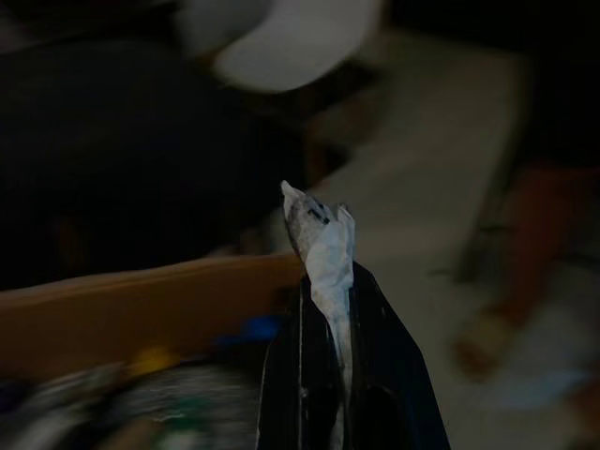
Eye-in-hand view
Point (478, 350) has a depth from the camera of 0.980 m.
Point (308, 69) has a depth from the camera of 0.891 m.
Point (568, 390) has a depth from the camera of 0.910 m.
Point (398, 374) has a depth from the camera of 0.068 m.
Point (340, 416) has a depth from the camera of 0.068 m.
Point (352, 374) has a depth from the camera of 0.069 m.
